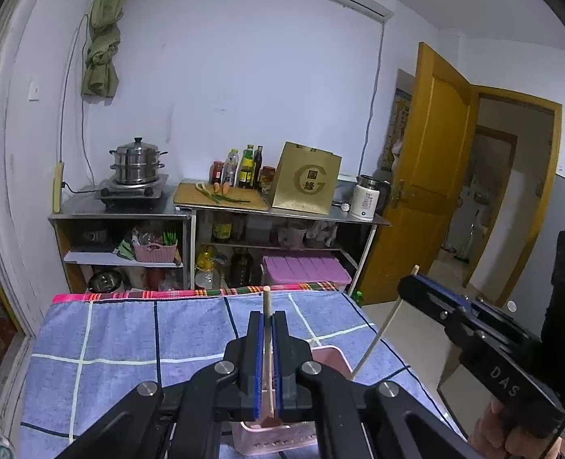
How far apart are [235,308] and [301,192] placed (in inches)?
31.00

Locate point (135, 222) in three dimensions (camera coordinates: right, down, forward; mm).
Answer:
(-734, -49, 1096)

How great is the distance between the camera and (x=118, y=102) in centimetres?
109.9

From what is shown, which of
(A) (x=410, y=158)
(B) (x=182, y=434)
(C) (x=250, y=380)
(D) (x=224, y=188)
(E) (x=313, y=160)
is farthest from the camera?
(A) (x=410, y=158)

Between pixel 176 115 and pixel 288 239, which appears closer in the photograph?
pixel 176 115

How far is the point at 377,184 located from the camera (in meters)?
1.297

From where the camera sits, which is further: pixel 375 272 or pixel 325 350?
pixel 375 272

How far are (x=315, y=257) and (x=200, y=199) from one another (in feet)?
2.927

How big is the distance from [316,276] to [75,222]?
56.01 inches

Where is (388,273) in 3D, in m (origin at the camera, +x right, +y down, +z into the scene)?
(0.789, 0.309, 1.708)

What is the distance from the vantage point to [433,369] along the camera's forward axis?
1246 mm

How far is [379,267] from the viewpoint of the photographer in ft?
5.361

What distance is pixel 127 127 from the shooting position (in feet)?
3.886

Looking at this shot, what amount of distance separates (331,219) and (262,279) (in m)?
0.568

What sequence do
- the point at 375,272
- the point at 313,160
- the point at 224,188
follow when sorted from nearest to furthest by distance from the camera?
1. the point at 313,160
2. the point at 224,188
3. the point at 375,272

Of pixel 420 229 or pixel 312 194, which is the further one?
pixel 420 229

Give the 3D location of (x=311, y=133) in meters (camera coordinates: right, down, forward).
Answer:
(0.193, -0.630, 1.534)

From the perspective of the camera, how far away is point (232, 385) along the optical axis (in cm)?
7.1

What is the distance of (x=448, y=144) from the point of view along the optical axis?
4.641ft

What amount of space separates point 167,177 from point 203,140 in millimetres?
314

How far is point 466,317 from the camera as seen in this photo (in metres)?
0.110

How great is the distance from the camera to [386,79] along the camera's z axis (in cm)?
148.2

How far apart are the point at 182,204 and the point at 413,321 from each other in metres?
1.841
